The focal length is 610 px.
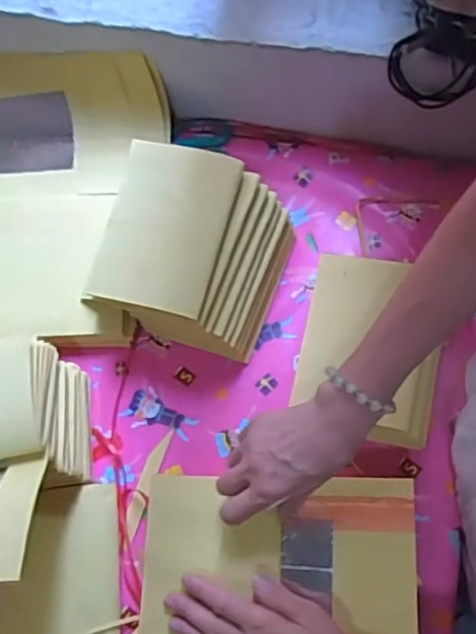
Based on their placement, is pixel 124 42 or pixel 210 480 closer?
pixel 210 480

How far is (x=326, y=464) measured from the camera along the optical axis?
45.7cm

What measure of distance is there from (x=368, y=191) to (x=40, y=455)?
445 mm

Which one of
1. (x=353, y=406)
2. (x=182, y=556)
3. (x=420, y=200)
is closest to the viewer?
(x=353, y=406)

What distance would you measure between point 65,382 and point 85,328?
2.65 inches

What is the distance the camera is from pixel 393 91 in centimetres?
65.2

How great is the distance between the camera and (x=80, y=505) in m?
0.62

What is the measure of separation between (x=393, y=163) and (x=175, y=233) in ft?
0.91

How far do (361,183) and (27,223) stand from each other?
0.37 m

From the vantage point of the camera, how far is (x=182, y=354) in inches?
26.62

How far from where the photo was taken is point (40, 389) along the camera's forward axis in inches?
22.97

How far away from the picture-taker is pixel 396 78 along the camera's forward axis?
2.051 ft

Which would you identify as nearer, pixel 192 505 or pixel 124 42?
pixel 192 505

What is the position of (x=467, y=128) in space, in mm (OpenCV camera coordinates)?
(246, -199, 655)

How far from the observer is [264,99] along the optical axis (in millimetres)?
715

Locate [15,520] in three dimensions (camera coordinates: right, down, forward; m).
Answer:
(-0.179, 0.168, 0.509)

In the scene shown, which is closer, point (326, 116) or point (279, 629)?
point (279, 629)

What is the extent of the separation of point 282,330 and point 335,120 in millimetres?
245

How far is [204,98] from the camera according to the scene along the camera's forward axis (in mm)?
737

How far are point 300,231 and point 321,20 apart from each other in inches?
8.07

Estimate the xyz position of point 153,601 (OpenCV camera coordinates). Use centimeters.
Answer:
(-7.0, 23.8, 49.8)

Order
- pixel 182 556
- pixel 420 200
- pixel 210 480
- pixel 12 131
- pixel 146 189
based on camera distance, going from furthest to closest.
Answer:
pixel 12 131 > pixel 420 200 > pixel 146 189 > pixel 210 480 > pixel 182 556

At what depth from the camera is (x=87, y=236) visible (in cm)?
70.0
